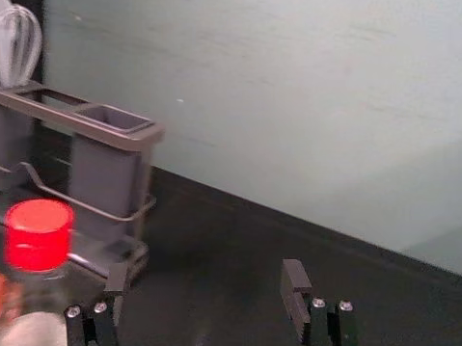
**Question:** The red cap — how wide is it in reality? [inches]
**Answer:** Approximately 1.1 inches.

